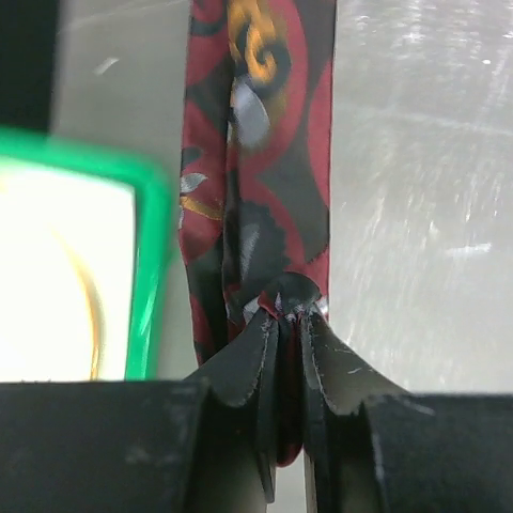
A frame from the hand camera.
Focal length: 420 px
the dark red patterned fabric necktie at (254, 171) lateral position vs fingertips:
1.1 cm to the left
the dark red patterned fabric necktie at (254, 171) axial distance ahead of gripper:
2.3 cm
